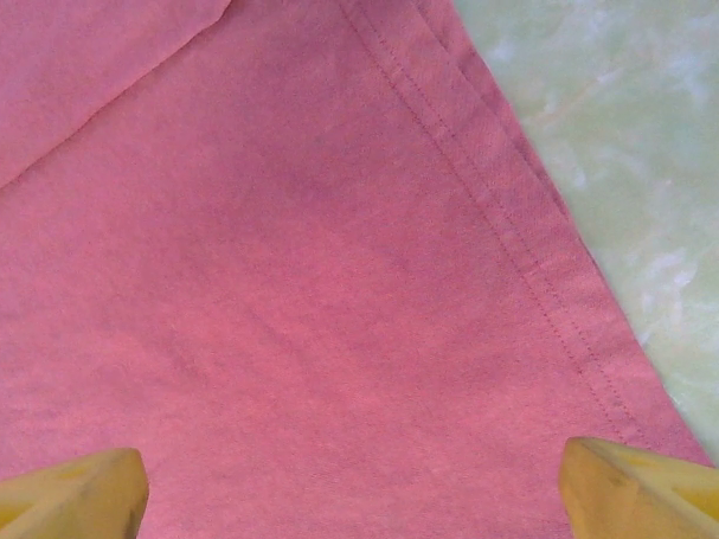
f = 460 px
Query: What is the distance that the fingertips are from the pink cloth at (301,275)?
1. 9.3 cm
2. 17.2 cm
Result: 1
